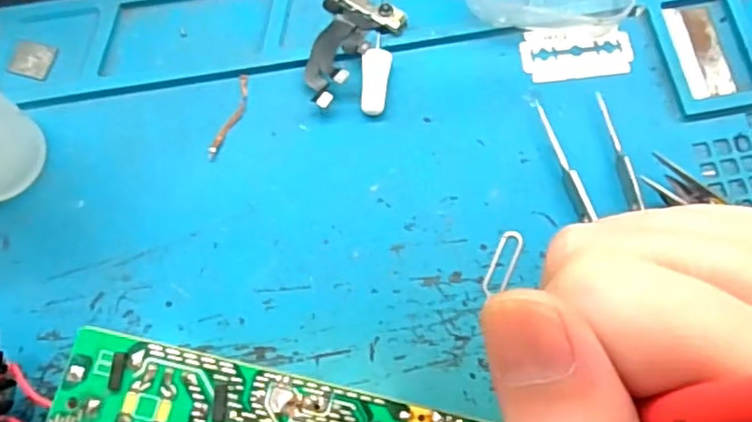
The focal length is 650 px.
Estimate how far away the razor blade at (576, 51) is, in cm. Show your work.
Edge pixels: (520, 58), (632, 48)
Physical size ≈ 4.3 cm
Size in pixels = √((632 - 520)² + (58 - 48)²) = 112 px
Depth = focal length × physical size / size in pixels = 650 × 4.3 / 112 = 25.0 cm
